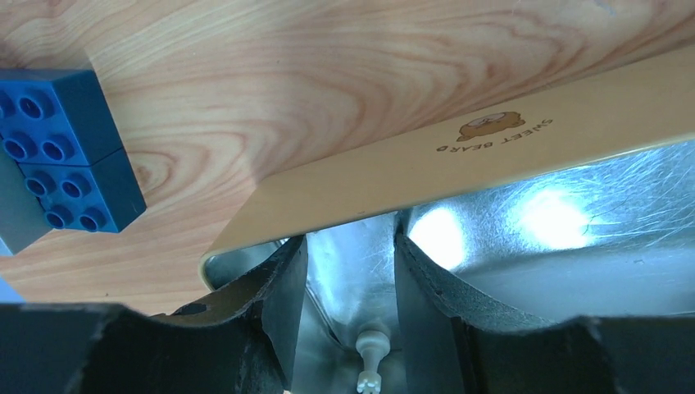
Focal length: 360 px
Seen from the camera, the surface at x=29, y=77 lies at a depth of 12.4 cm.
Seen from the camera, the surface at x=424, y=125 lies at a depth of 12.7 cm.
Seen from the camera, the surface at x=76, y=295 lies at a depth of 21.3 cm.
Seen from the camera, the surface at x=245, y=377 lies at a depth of 6.3 cm.
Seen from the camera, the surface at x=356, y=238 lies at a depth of 15.3 cm.
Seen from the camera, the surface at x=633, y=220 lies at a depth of 13.0 cm.
